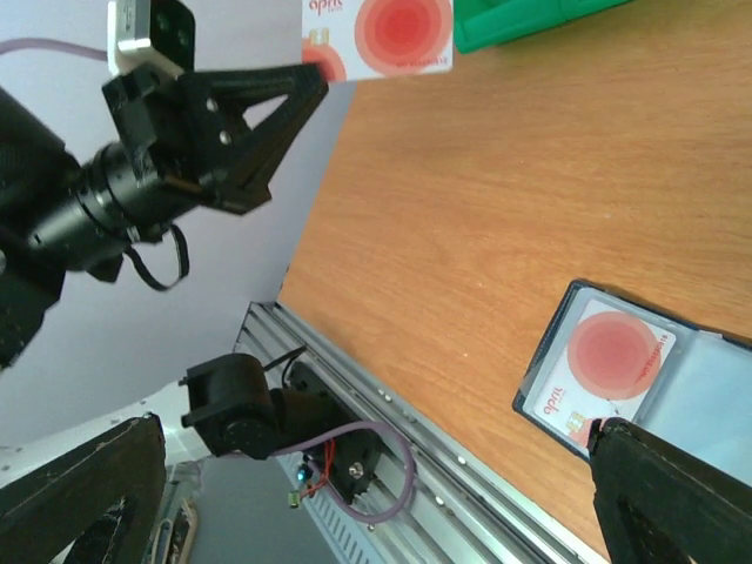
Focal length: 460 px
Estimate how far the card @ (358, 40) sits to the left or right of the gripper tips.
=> left by 1.0 cm
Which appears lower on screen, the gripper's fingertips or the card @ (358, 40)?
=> the gripper's fingertips
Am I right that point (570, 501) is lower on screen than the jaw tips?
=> yes
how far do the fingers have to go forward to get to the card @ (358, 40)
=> 21.3 cm
